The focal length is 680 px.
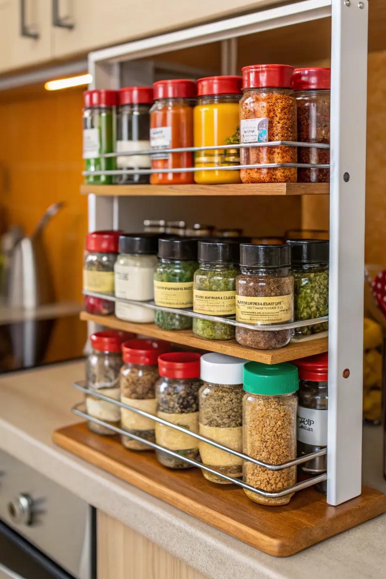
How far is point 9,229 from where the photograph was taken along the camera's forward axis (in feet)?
7.76

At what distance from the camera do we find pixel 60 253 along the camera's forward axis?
215 centimetres

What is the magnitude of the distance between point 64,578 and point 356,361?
0.54m

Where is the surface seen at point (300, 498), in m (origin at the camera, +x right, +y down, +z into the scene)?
(0.13, 0.24, 0.81)

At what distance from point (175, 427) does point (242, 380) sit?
0.33 ft

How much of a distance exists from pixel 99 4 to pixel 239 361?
2.12 feet

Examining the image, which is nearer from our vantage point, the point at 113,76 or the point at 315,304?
the point at 315,304

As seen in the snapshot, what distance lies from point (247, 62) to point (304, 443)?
29.4 inches

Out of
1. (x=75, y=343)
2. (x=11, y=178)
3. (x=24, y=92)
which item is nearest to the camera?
(x=75, y=343)

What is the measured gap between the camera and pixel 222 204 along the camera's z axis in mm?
1263

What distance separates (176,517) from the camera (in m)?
0.79

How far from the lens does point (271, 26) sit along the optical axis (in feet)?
2.67

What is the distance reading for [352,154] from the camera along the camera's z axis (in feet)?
2.48

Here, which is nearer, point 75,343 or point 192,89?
point 192,89

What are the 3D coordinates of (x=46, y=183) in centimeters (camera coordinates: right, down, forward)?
(-47, -34, 217)

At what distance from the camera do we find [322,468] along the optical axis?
82cm

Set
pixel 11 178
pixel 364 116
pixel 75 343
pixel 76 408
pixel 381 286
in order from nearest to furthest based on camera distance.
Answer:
pixel 364 116 < pixel 381 286 < pixel 76 408 < pixel 75 343 < pixel 11 178

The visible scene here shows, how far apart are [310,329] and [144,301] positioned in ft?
0.81

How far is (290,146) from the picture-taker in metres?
0.76

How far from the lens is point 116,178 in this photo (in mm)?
1007

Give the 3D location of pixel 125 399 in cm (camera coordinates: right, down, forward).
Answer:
(-9, 15, 94)

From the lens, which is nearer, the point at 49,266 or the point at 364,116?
the point at 364,116

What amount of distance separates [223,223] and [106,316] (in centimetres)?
37
